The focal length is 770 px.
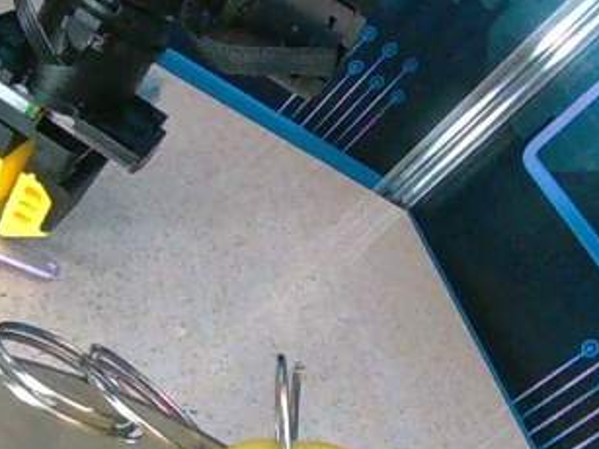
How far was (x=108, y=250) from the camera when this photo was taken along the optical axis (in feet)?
1.537

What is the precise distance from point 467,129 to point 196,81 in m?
0.357

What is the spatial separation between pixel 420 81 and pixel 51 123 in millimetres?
635

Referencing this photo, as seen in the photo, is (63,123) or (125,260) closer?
(63,123)

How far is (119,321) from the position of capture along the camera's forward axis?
0.432 meters

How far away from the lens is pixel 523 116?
92.5 cm

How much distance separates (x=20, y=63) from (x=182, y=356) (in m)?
0.195

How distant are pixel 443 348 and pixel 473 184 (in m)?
0.275

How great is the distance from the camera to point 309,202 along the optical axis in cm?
74.8

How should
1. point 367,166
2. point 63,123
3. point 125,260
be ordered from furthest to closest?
1. point 367,166
2. point 125,260
3. point 63,123

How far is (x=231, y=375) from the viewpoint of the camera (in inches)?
18.52

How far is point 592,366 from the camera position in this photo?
749 millimetres

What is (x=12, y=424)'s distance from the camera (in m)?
0.116

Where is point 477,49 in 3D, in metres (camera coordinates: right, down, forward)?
(0.210, -0.208, 0.904)

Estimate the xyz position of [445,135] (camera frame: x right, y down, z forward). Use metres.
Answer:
(0.182, -0.112, 0.958)

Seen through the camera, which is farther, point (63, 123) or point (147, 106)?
point (147, 106)

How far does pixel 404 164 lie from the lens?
0.992 meters

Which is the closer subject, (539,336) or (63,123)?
(63,123)

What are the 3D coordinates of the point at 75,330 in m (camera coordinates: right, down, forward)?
(-0.118, 0.056, 0.402)

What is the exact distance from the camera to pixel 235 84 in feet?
2.782

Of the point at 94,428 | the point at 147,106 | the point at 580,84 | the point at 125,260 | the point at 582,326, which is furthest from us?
the point at 580,84

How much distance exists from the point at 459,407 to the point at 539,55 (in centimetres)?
44.8

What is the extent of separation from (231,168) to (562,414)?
15.73 inches
